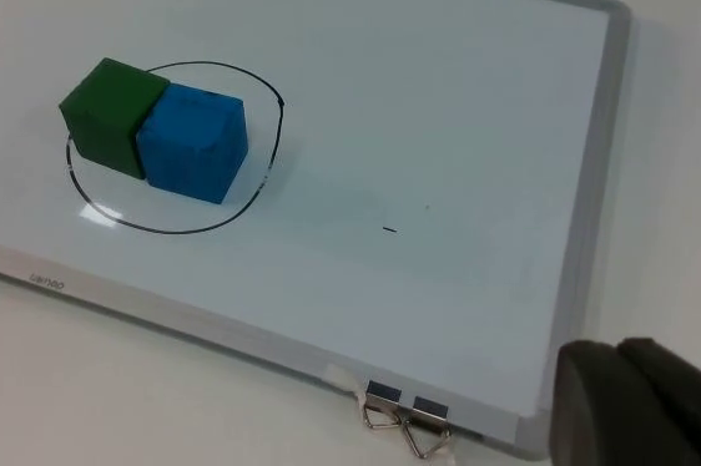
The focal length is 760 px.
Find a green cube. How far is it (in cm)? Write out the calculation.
Position in the image: (105, 110)
Edges: (94, 161), (128, 65)
Apparent size = sqrt((128 - 94)^2 + (161 - 65)^2) = 102 px
Real size ≈ 6.7 cm
Depth = focal length * real size / apparent size = 760 * 6.7 / 102 = 49.9 cm
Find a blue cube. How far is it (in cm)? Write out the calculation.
Position in the image: (191, 136)
Edges: (179, 192), (205, 91)
Apparent size = sqrt((205 - 179)^2 + (192 - 91)^2) = 104 px
Real size ≈ 6.6 cm
Depth = focal length * real size / apparent size = 760 * 6.6 / 104 = 48.2 cm
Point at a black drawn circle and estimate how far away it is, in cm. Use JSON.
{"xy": [91, 203], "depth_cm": 48.7}
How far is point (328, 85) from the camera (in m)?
0.56
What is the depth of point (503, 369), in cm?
41.4
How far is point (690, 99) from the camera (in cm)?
56.0
